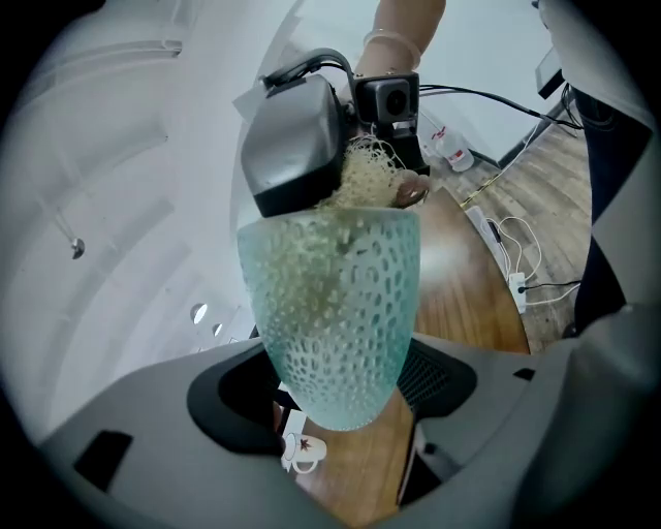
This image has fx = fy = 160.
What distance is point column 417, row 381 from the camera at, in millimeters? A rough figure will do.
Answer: 75
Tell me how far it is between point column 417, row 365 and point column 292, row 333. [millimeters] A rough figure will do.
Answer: 74
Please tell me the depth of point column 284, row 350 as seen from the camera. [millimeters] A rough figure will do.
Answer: 71
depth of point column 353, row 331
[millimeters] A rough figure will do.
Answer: 62
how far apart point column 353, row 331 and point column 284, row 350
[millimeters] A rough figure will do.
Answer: 38
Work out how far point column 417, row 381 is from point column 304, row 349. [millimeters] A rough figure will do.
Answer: 74
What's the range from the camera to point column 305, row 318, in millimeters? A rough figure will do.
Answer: 62
